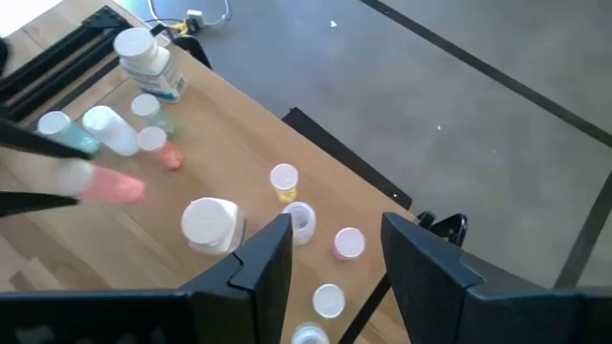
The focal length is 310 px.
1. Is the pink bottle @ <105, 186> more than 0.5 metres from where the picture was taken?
No
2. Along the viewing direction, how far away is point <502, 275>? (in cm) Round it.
The depth is 6 centimetres.
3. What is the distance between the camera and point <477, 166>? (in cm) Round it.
Maybe 148 centimetres.
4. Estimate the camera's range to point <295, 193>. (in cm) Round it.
Roughly 34 centimetres.
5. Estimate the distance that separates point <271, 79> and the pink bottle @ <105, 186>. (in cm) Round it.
Close to 148 centimetres.
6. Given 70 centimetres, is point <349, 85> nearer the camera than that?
No
